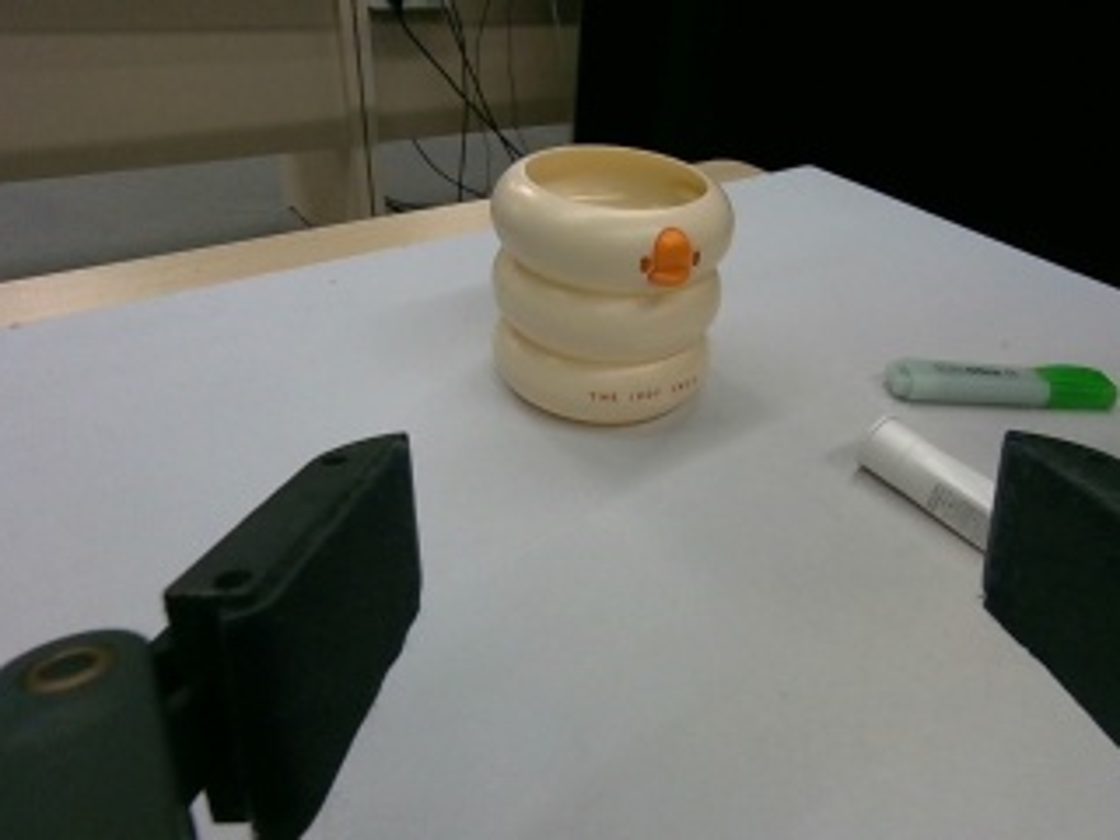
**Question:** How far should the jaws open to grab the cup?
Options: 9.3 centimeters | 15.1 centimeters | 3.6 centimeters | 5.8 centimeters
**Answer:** 9.3 centimeters

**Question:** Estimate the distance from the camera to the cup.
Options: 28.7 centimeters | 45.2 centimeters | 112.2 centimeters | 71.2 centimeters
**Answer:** 28.7 centimeters

